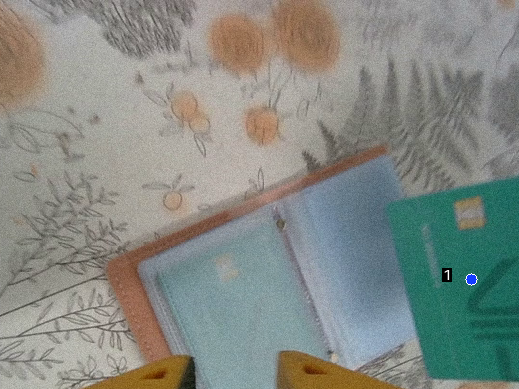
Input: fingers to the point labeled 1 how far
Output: Approximately 10 cm.
